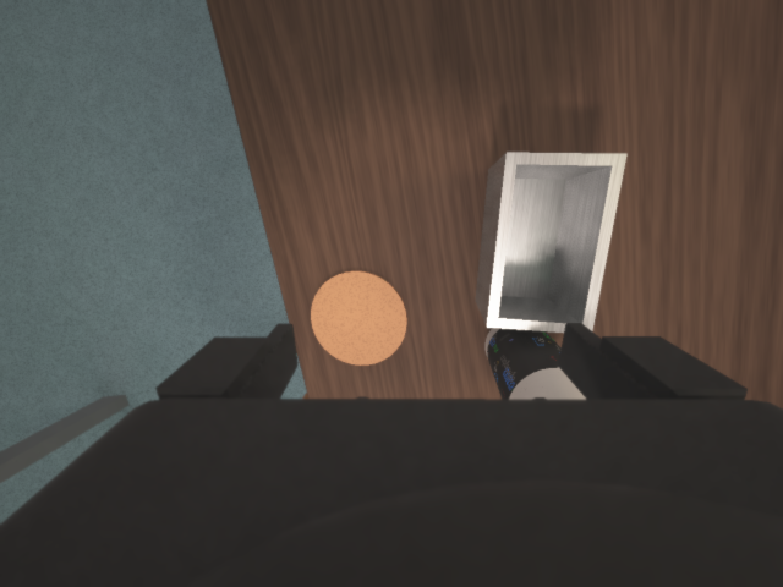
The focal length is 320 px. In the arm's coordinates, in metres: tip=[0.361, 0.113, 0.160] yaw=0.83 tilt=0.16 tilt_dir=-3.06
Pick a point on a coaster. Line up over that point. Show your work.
Coaster: at (359, 318)
Going straight down, the gripper lands at: (434, 264)
Error right in the picture ~ -0.073 m
Error up in the picture ~ -0.055 m
Picture right, in the arm's axes = (cos(yaw), sin(yaw)) = (cos(0.83), sin(0.83)) = (0.675, 0.738)
Picture up, in the arm's axes = (-sin(yaw), cos(yaw)) = (-0.738, 0.675)
Move = error right * picture right + error up * picture up = -0.073 * (0.675, 0.738) + (-0.055) * (-0.738, 0.675) = (-0.009, -0.091) m
New position = tip + move = (0.361, 0.113) + (-0.009, -0.091) = (0.352, 0.022) m
Distance to move = sqrt((-0.009)**2 + (-0.091)**2) = 0.091 m
Already lined up (within 0.02 m)? 0.091 >= 0.02, so no
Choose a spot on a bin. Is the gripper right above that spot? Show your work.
Bin: at (546, 239)
Going straight down, the gripper lands at: (434, 264)
Error right in the picture ~ 0.097 m
Error up in the picture ~ 0.024 m
Picture right, in the arm's axes = (cos(yaw), sin(yaw)) = (cos(0.83), sin(0.83)) = (0.675, 0.738)
Picture up, in the arm's axes = (-sin(yaw), cos(yaw)) = (-0.738, 0.675)
Move = error right * picture right + error up * picture up = 0.097 * (0.675, 0.738) + 0.024 * (-0.738, 0.675) = (0.048, 0.088) m
New position = tip + move = (0.361, 0.113) + (0.048, 0.088) = (0.409, 0.201) m
Distance to move = sqrt(0.048**2 + 0.088**2) = 0.100 m
Lined up (within 0.02 m)? 0.100 >= 0.02, so no
